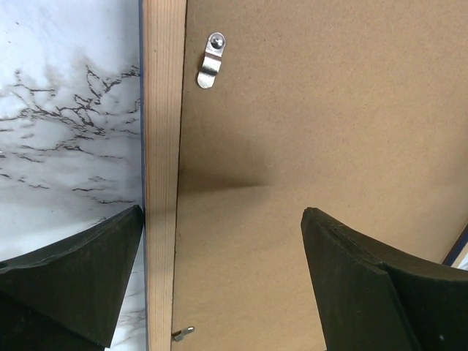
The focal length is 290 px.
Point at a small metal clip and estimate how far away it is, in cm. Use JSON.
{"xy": [216, 40], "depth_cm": 12.5}
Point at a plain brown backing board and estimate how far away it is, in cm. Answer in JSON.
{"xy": [333, 111], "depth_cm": 16.5}
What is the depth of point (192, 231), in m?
0.17
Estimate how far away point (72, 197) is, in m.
0.14
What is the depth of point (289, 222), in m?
0.20
